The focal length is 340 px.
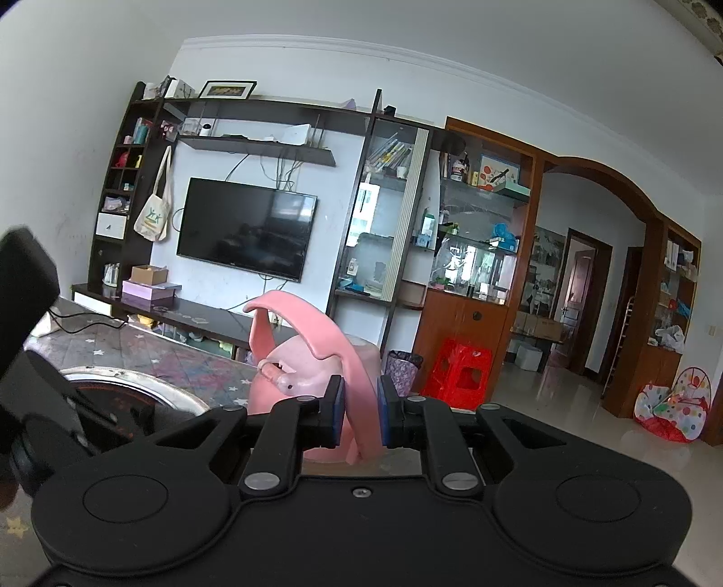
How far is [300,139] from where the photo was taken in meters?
2.12

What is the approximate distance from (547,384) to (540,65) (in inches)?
134.45

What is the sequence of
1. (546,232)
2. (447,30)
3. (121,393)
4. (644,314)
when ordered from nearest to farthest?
(121,393) → (447,30) → (644,314) → (546,232)

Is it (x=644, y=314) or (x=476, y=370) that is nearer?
(x=476, y=370)

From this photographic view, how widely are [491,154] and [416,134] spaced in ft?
3.00

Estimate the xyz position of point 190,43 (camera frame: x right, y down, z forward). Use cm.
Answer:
(-163.5, -245.8, 221.6)

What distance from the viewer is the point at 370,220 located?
7.154ft

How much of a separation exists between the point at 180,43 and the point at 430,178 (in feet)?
9.03

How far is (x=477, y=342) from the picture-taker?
8.233ft

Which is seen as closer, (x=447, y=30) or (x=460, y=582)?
(x=460, y=582)

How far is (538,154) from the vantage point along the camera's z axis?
2.39 m

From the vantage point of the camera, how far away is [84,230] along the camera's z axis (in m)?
1.98

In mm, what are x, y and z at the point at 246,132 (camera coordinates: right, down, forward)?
(-916, -1326, 2348)

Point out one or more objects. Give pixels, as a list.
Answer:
- lid [298,379]
- pink handle [356,384]

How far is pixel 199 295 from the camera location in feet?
8.32

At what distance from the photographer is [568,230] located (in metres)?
4.13

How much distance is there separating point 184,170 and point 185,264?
0.79 metres

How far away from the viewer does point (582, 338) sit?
178.44 inches
